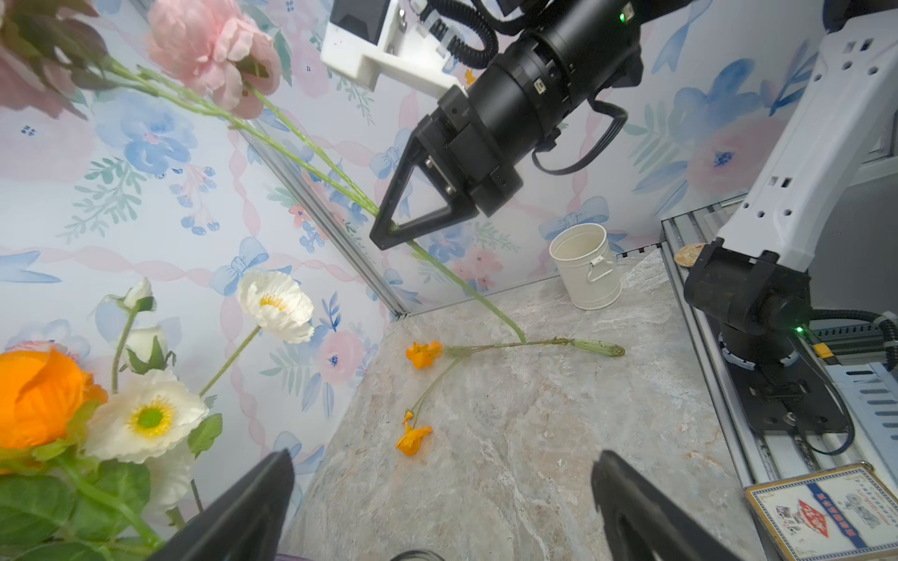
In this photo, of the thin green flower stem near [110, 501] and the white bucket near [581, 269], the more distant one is the white bucket.
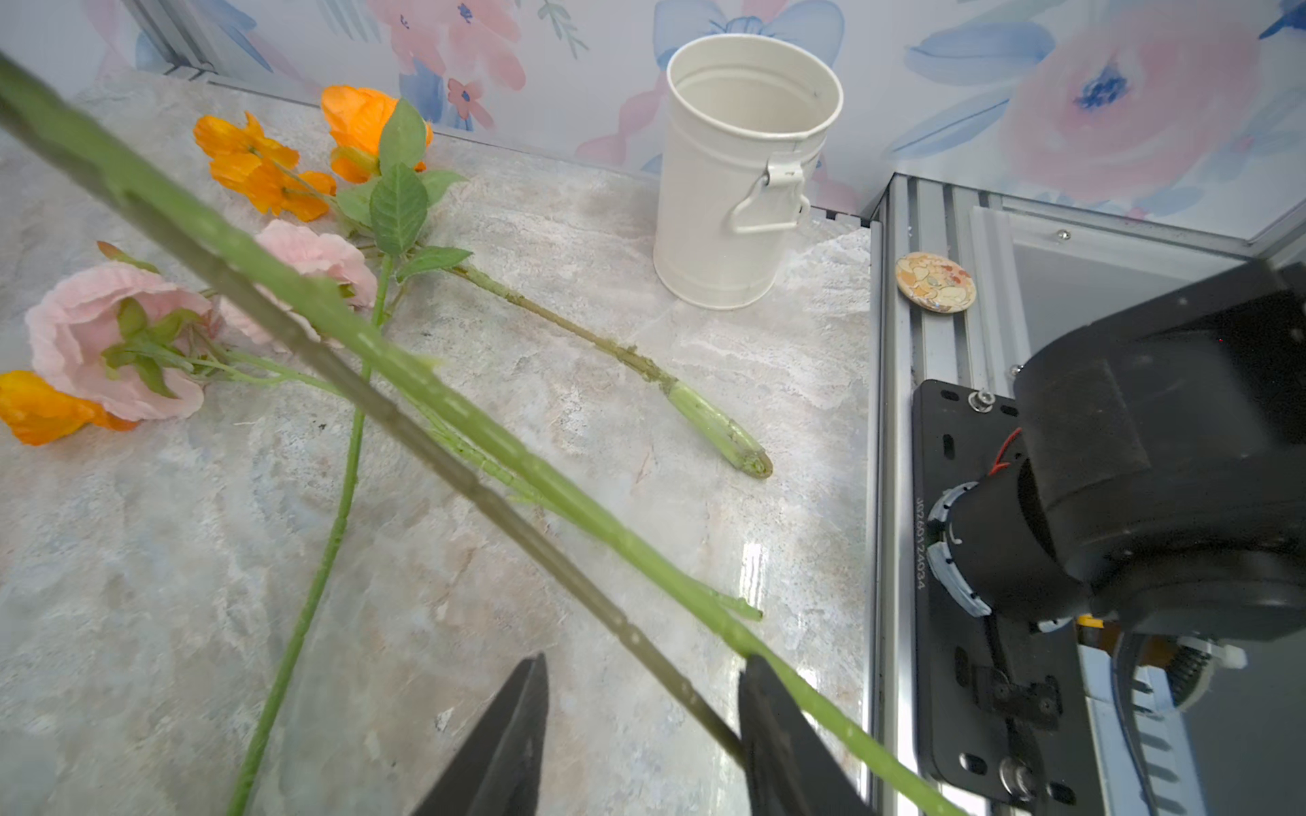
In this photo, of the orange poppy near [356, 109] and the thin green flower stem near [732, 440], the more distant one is the orange poppy.
